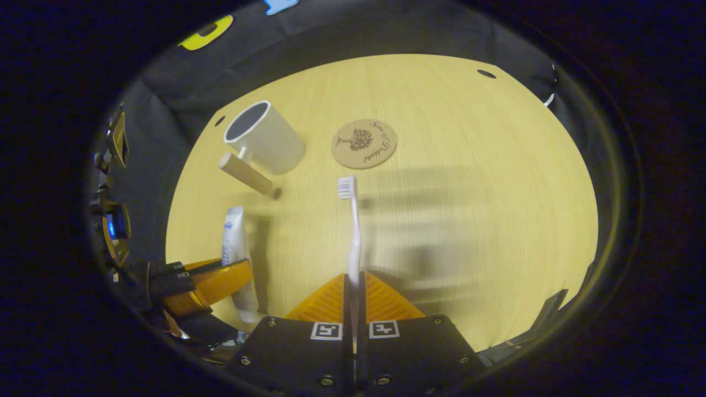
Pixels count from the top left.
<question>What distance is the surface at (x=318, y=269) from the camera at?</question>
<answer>Depth: 0.180m.</answer>
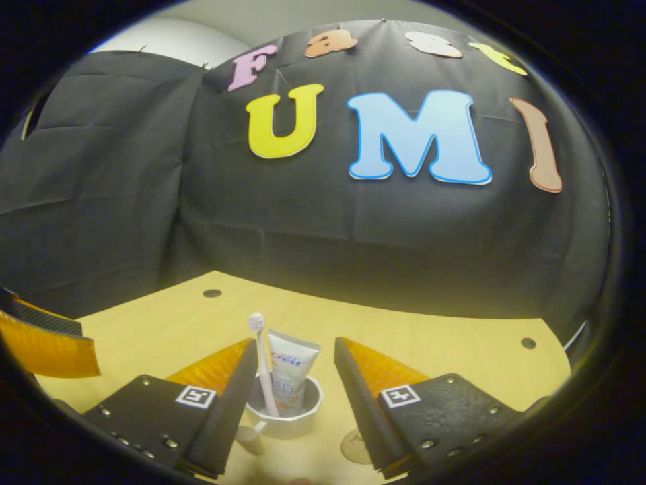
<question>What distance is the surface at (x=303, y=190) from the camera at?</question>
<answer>Depth: 0.590m.</answer>
